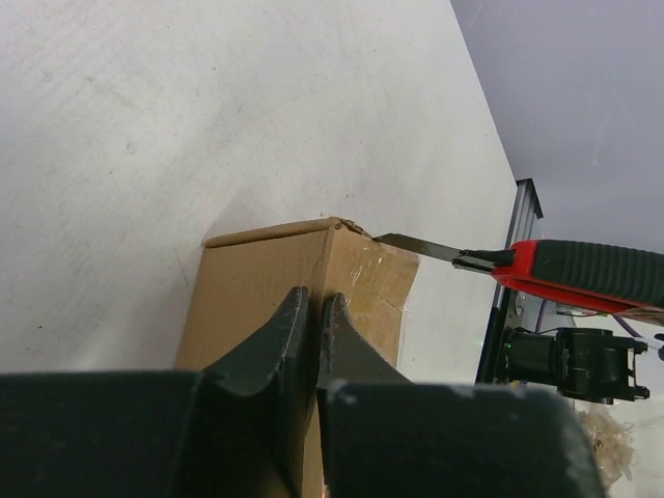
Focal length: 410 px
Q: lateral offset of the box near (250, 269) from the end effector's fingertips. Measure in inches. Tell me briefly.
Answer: Something like 1.1 inches to the left.
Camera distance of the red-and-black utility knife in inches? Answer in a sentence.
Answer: It's 5.0 inches away.
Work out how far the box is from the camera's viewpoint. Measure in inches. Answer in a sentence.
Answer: I'd say 6.5 inches.
